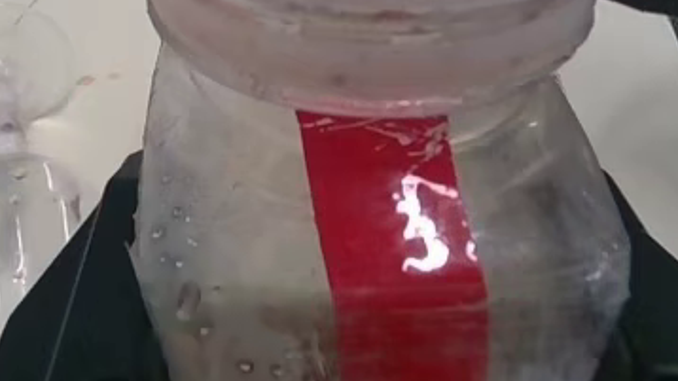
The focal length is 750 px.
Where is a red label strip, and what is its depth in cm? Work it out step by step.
Location: (404, 273)
Edge pixels: (338, 328), (485, 311)
Apparent span = √((485 − 338)² + (328 − 311)²) = 148 px
Real span ≈ 1.1 cm
Depth = focal length × real span / apparent span = 750 × 1.1 / 148 = 5.6 cm
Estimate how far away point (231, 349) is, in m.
0.059
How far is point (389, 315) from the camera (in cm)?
5.6
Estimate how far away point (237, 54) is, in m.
0.057
